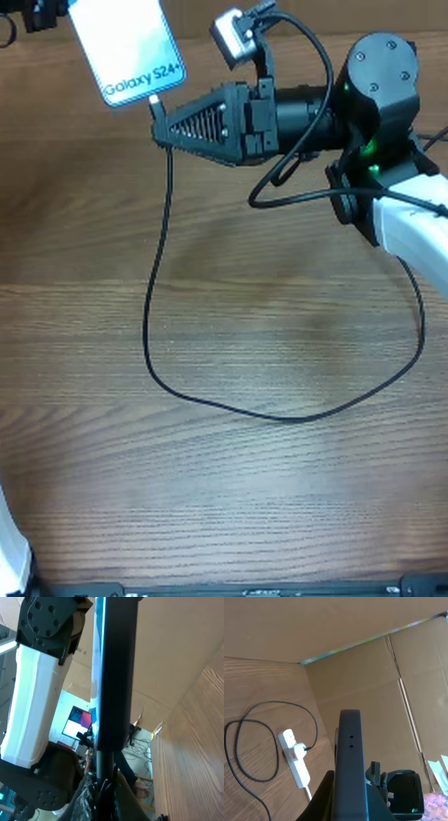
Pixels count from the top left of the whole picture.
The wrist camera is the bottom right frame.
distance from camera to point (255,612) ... 40.2 cm
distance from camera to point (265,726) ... 64.7 cm
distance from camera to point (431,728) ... 93.8 cm
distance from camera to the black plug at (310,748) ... 71.7 cm
